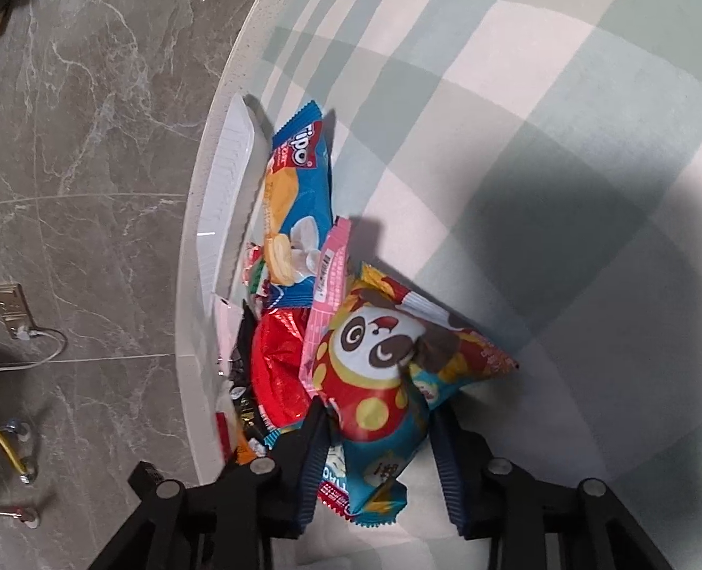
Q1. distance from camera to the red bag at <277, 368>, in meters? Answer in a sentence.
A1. The distance from the camera to the red bag at <277, 368> is 0.184 m.

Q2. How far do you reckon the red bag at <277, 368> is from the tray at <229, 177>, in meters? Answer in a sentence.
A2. The direct distance between the red bag at <277, 368> and the tray at <229, 177> works out to 0.381 m.

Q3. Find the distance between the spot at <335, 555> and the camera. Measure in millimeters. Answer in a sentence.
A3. Relative to the camera, the spot at <335, 555> sits at a depth of 190 mm.

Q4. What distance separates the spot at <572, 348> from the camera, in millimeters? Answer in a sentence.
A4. Measured from the camera, the spot at <572, 348> is 79 mm away.

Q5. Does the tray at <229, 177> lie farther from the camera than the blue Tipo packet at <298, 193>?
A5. Yes

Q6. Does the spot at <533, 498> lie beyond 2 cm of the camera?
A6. Yes

